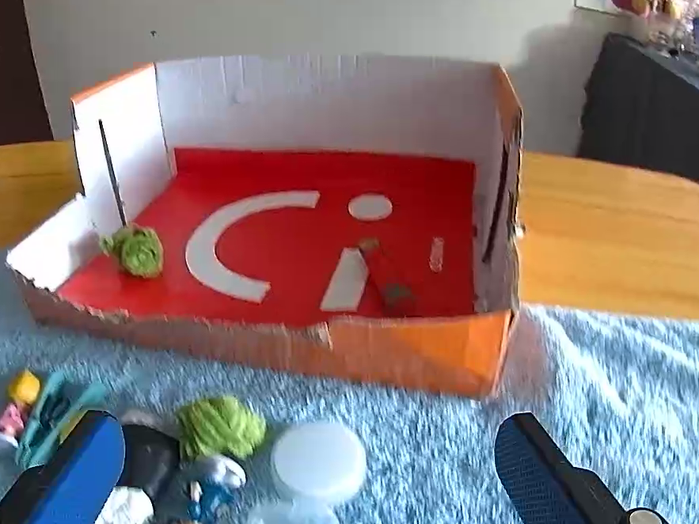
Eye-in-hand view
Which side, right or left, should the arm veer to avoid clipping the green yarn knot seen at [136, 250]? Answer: right
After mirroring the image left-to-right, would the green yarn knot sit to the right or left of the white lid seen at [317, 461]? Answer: right
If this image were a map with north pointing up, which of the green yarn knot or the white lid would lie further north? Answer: the green yarn knot
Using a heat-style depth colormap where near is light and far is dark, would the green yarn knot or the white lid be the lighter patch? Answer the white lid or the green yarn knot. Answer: the white lid
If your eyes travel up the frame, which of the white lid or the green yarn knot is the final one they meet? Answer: the green yarn knot
